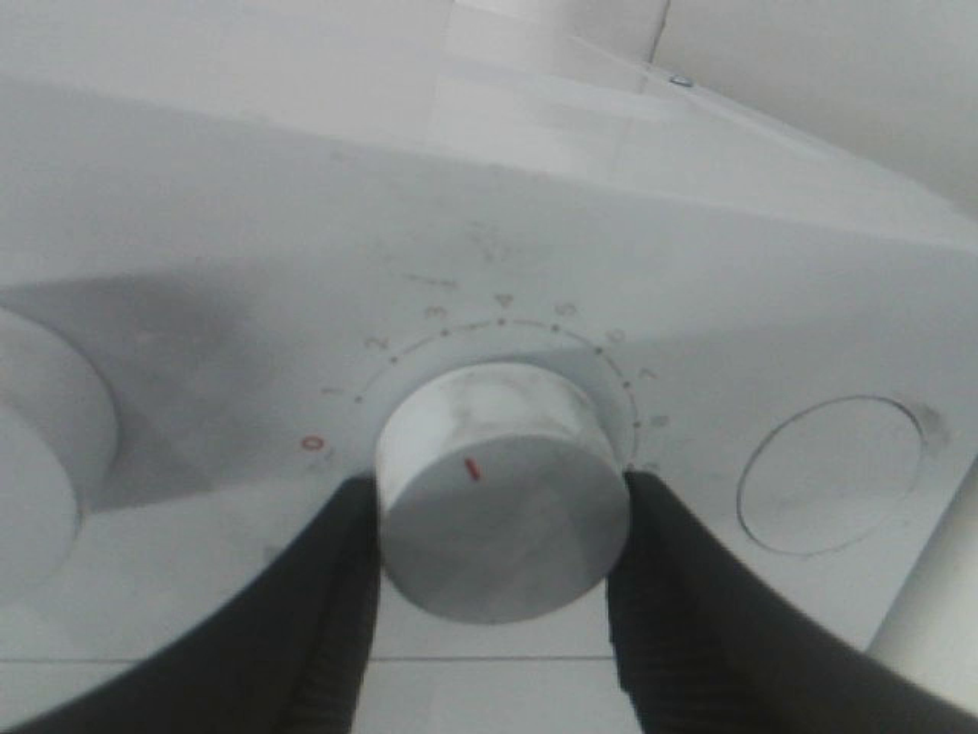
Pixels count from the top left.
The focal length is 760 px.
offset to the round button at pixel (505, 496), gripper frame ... 2 millimeters right, 15 millimeters up, 13 millimeters back
